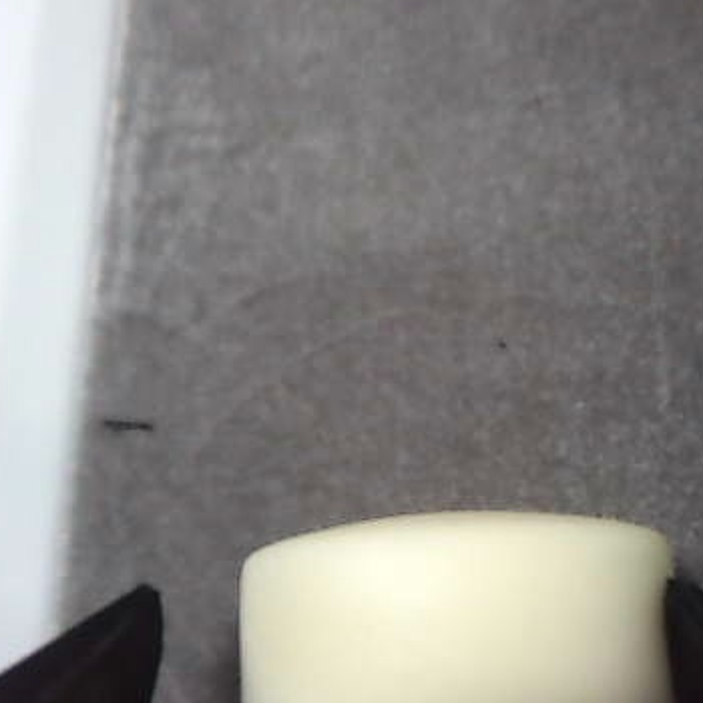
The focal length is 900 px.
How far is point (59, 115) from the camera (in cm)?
15.8
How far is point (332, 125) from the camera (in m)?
0.159
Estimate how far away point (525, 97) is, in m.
0.161
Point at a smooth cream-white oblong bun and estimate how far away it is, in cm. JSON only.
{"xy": [448, 665], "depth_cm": 10.2}
